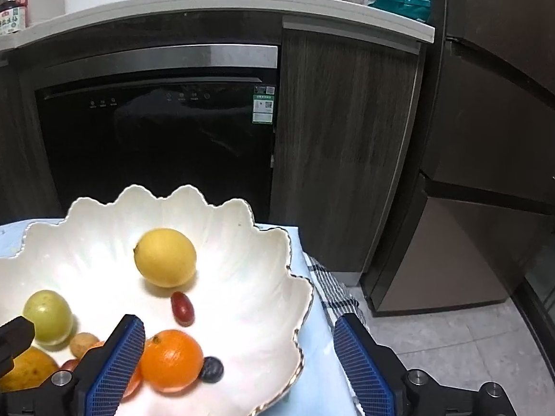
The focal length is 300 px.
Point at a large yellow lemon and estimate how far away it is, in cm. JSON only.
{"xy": [164, 254], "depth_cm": 24.5}
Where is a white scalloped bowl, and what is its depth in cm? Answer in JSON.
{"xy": [252, 309], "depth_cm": 24.3}
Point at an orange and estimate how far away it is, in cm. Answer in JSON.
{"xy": [172, 360], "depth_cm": 18.1}
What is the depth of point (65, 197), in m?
0.728
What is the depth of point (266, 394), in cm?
15.3
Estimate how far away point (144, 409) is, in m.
0.181
